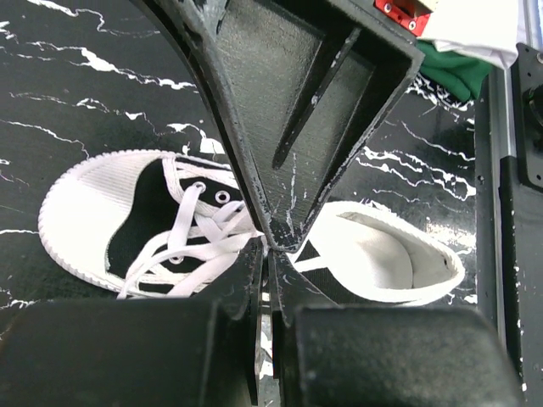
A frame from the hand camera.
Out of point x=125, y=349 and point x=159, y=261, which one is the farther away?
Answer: Point x=159, y=261
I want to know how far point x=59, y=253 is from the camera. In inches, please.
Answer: 7.0 inches
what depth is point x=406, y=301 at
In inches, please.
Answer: 7.1 inches
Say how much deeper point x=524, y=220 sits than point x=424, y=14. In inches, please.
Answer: 9.1 inches
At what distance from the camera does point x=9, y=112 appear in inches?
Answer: 8.9 inches
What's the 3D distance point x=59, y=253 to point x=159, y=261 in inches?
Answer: 2.2 inches
